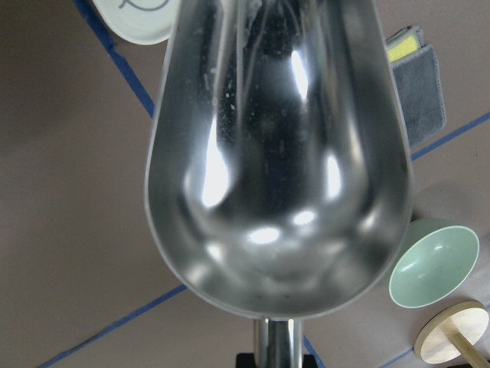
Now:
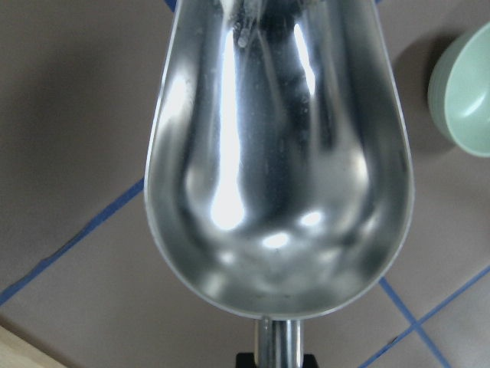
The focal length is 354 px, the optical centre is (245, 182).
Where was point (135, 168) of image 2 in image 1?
[149, 295]
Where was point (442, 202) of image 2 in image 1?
[371, 318]
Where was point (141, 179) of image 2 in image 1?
[152, 301]
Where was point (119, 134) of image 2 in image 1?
[143, 274]
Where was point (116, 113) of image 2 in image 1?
[144, 261]
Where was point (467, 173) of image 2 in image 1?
[393, 301]
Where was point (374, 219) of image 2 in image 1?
moved
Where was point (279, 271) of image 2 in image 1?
moved
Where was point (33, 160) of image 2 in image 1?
[70, 289]
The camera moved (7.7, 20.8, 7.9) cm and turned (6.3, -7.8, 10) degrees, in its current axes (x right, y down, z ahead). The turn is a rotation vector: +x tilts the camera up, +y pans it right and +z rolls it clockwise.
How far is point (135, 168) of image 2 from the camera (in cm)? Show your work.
In image 1: (149, 295)
Lens distortion: small
Without the rotation = (149, 295) rotated by (-6.3, 7.8, -10) degrees = (221, 348)
Parallax in y = 348 − 168 = 180 px
Pixels from centre = 348 − 182 = 166 px
Depth = (focal length × move down − pixels from centre × move ahead) ÷ parallax = (354 × 20.8 − 166 × 7.9) ÷ 180 = (7363.2 − 1311.4) ÷ 180 = 6051.8 ÷ 180 = 33.6 cm
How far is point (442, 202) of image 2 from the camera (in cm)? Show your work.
In image 1: (371, 318)
Lens distortion: small
Without the rotation = (371, 318) rotated by (-6.3, 7.8, -10) degrees = (465, 344)
Parallax in y = 344 − 202 = 142 px
Pixels from centre = 344 − 182 = 162 px
Depth = (focal length × move down − pixels from centre × move ahead) ÷ parallax = (354 × 20.8 − 162 × 7.9) ÷ 142 = (7363.2 − 1279.8) ÷ 142 = 6083.4 ÷ 142 = 42.8 cm
